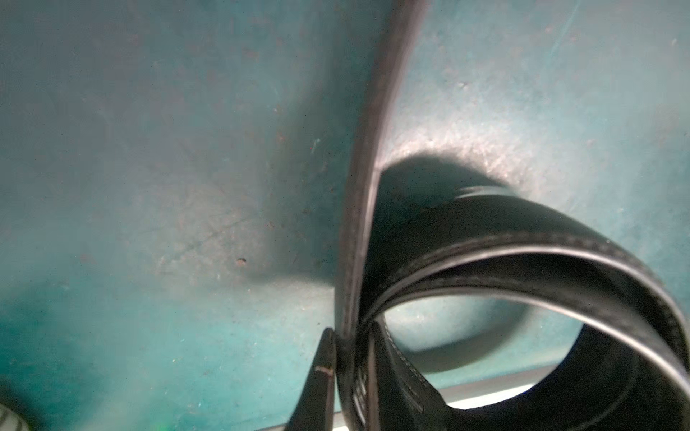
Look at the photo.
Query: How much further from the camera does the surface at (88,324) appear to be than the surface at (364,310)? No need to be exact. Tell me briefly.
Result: The depth of the surface at (88,324) exceeds that of the surface at (364,310) by 3 centimeters.
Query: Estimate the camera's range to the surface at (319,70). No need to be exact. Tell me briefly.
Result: Along the camera's viewing axis, the surface at (319,70) is 8 centimeters out.
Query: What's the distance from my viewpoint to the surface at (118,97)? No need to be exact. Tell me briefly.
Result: In camera coordinates, the surface at (118,97) has a depth of 8 centimeters.
